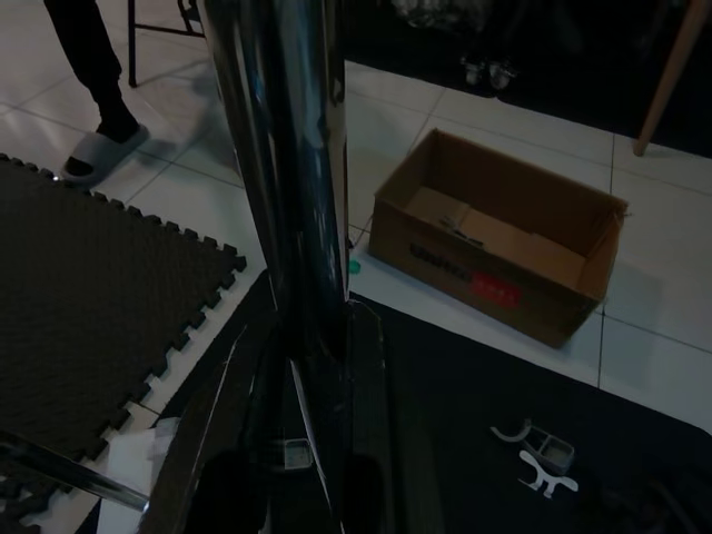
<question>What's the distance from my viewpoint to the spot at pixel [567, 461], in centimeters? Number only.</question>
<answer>73.9</answer>
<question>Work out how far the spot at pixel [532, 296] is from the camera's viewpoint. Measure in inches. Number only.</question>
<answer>32.9</answer>
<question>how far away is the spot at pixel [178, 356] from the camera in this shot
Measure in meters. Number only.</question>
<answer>0.853</answer>
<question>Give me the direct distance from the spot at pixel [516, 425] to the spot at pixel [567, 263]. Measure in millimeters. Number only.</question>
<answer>426</answer>
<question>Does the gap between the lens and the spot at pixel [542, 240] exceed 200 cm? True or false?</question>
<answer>False.</answer>
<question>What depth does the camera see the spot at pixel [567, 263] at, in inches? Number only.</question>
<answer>40.8</answer>
